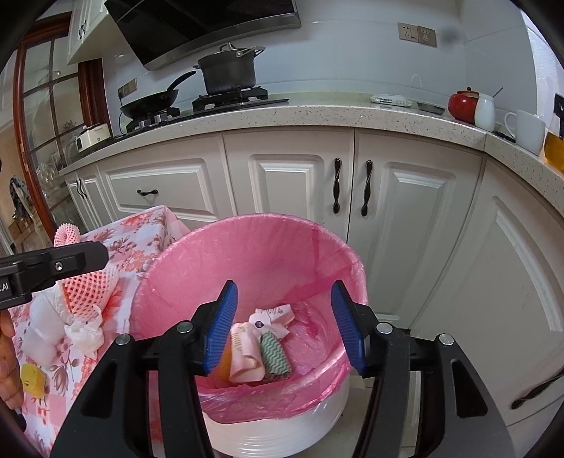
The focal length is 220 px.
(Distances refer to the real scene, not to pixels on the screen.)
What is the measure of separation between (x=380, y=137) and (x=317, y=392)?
1.335 feet

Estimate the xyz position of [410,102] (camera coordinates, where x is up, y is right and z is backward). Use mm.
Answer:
(493, 479, -611)

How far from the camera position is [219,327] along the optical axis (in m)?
0.083

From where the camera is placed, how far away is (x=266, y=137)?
0.427m

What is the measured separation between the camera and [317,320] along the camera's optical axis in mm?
339

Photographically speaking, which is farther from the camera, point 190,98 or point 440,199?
point 190,98

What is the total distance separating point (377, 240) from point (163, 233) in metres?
0.494

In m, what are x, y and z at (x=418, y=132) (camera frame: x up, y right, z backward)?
(0.176, 0.238, -0.300)

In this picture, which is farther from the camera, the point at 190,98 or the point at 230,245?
the point at 190,98

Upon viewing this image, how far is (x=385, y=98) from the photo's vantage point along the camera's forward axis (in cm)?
63.3

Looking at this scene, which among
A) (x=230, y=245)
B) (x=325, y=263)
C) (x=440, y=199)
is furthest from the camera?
(x=440, y=199)

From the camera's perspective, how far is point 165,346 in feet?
0.202

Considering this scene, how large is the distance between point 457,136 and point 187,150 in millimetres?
615

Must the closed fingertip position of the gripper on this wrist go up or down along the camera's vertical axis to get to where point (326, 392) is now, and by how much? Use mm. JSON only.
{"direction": "down", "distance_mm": 84}

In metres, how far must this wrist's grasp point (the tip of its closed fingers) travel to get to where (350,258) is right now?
0.103

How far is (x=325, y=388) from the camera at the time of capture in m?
0.126

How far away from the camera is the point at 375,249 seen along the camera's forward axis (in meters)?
0.508

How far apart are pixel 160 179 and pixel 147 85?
3.219ft

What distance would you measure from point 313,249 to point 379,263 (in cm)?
33.5

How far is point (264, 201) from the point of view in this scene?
53.2 cm

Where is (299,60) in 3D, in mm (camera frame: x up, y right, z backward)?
(750, 69, -726)

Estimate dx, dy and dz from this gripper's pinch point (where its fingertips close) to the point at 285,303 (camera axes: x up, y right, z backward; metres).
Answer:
(-0.088, 0.002, -0.237)

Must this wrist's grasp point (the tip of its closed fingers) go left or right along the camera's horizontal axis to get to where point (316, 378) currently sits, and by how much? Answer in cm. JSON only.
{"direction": "right", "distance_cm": 2.0}

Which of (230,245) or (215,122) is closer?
(230,245)

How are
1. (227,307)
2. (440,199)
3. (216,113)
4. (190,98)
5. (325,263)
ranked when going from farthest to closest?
(190,98)
(216,113)
(440,199)
(325,263)
(227,307)

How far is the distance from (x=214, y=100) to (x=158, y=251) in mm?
527

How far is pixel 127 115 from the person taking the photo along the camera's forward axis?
2.329 feet
